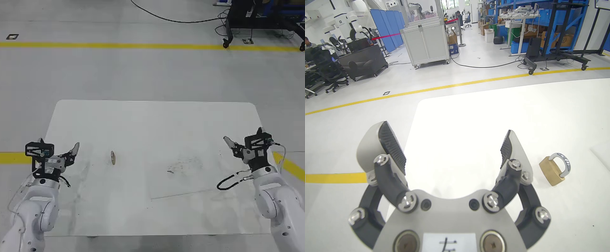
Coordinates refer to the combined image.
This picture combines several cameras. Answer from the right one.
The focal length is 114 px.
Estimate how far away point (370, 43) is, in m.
3.217
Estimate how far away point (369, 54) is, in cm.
284.3
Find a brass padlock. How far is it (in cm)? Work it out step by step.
Pixel: (553, 170)
Opposite edges: (549, 156), (564, 180)
Size in the image = √((564 − 549)² + (180 − 156)²) = 28 px
Real size ≈ 4.7 cm
Distance from the camera = focal length × real size / size in the image = 114 × 4.7 / 28 = 19.1 cm
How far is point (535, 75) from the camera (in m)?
1.744
